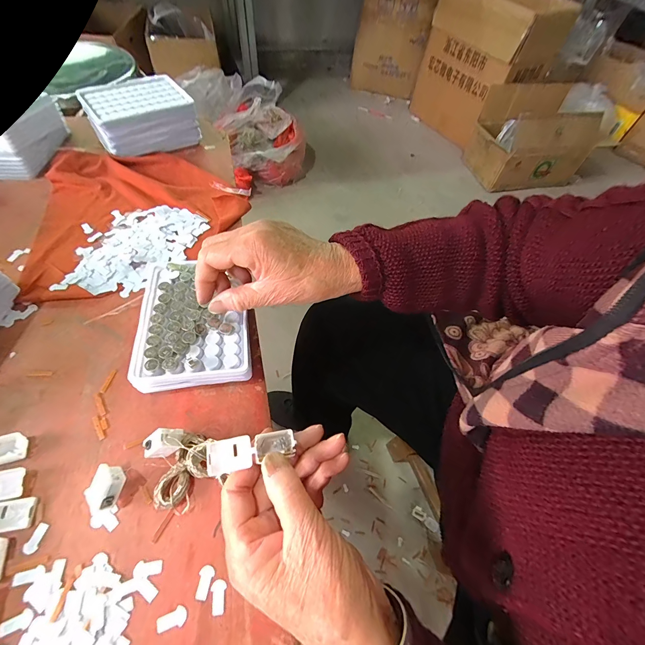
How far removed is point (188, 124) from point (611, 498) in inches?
23.75

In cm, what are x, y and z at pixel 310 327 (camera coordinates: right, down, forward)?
(-1.8, 0.7, 46.6)

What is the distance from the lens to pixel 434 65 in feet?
5.260

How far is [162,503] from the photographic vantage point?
22.3 cm

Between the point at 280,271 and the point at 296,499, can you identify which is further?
the point at 280,271

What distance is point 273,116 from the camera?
120.5cm

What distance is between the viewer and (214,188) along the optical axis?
1.410ft

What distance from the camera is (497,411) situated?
207 millimetres

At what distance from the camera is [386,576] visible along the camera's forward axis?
2.110 feet

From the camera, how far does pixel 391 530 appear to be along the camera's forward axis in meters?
0.688

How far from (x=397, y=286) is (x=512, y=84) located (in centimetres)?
167.0

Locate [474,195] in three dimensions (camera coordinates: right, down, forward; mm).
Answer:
(660, -554, 1352)

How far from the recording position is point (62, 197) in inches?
15.64

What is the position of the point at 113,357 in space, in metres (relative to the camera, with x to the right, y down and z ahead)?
(-0.194, 0.033, 0.288)

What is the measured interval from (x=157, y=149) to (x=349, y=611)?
56.3 cm

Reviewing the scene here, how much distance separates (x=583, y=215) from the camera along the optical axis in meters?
0.229

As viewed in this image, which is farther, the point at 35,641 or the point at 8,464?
the point at 8,464

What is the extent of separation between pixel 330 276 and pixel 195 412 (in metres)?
0.165

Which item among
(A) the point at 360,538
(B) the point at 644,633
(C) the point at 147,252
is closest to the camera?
(B) the point at 644,633

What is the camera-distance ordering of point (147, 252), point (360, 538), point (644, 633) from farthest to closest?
point (360, 538), point (147, 252), point (644, 633)

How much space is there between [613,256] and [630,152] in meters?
2.139

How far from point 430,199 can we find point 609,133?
1057 mm

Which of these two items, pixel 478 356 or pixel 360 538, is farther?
pixel 360 538
